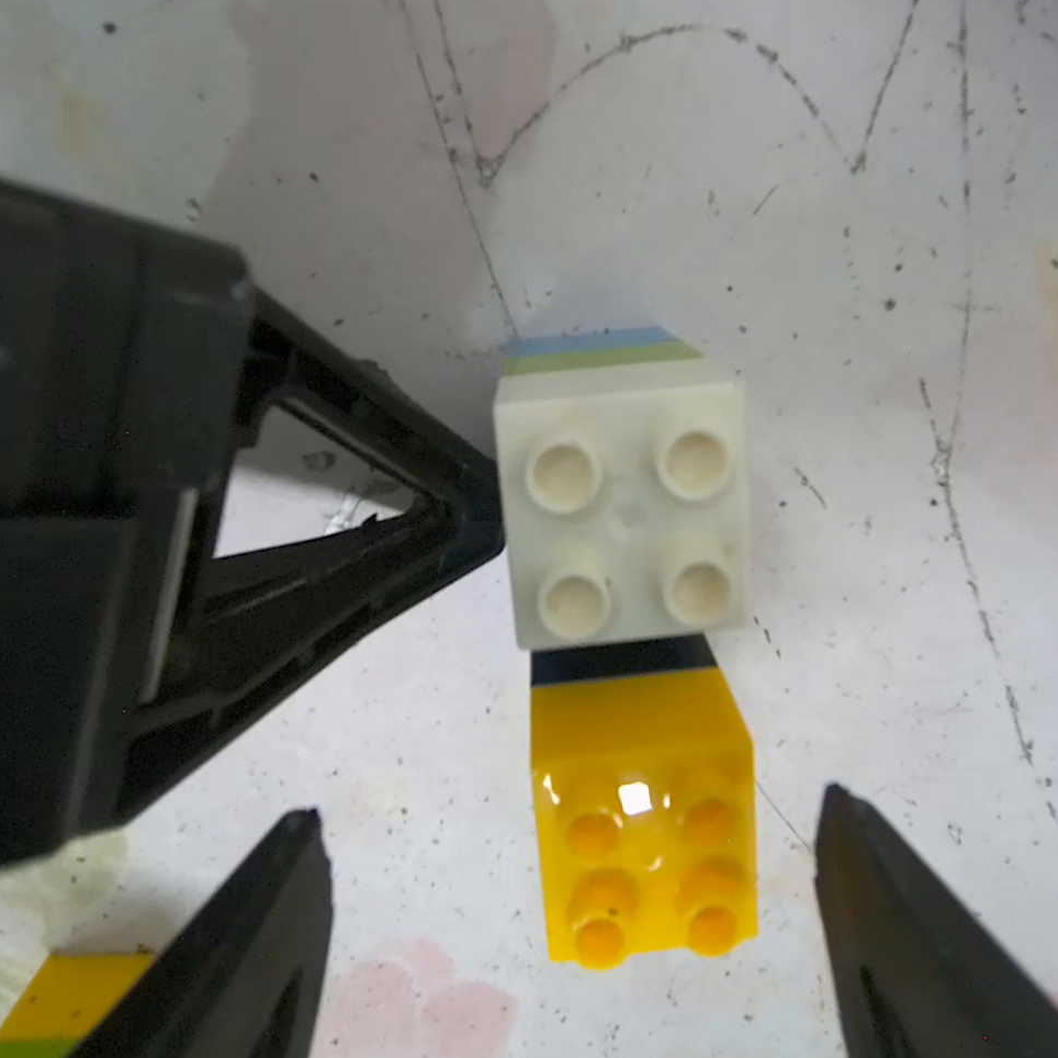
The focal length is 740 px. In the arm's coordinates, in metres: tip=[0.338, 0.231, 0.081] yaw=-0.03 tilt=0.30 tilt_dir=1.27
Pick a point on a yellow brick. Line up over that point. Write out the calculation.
Yellow brick: pixel (648, 879)
Where the gripper would land: (568, 815)
Offset right in the picture ≈ 0.011 m
Offset up in the picture ≈ -0.011 m
Picture right, in the arm's axes = (cos(yaw), sin(yaw)) = (cos(-0.03), sin(-0.03)) = (1.000, -0.030)
Picture up, in the arm's axes = (-sin(yaw), cos(yaw)) = (0.030, 1.000)
Move = offset right × picture right + offset up × picture up = 0.011 × (1.000, -0.030) + (-0.011) × (0.030, 1.000) = (0.011, -0.011) m
Target = tip + move = (0.338, 0.231) + (0.011, -0.011) = (0.349, 0.220) m
Length of the move = √(0.011² + (-0.011)²) = 0.016 m
Lined up before moving (within 0.02 m)? 0.016 < 0.02, so yes
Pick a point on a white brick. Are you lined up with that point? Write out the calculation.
White brick: pixel (626, 514)
Where the gripper would land: (568, 815)
Offset right in the picture ≈ 0.007 m
Offset up in the picture ≈ 0.040 m
Picture right, in the arm's axes = (cos(yaw), sin(yaw)) = (cos(-0.03), sin(-0.03)) = (1.000, -0.030)
Picture up, in the arm's axes = (-sin(yaw), cos(yaw)) = (0.030, 1.000)
Move = offset right × picture right + offset up × picture up = 0.007 × (1.000, -0.030) + 0.040 × (0.030, 1.000) = (0.008, 0.040) m
Target = tip + move = (0.338, 0.231) + (0.008, 0.040) = (0.346, 0.271) m
Length of the move = √(0.008² + 0.040²) = 0.041 m
Lined up (within 0.02 m)? 0.041 ≥ 0.02, so no
